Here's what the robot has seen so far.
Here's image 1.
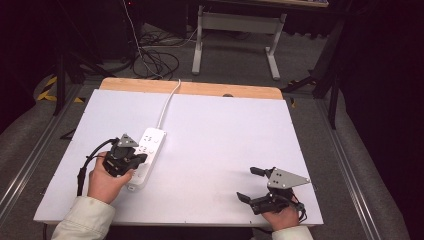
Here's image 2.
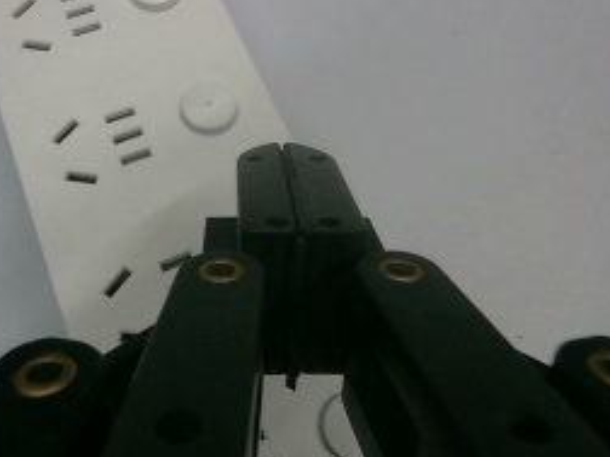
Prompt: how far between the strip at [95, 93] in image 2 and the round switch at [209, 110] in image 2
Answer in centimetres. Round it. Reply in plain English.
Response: Just about 3 cm.

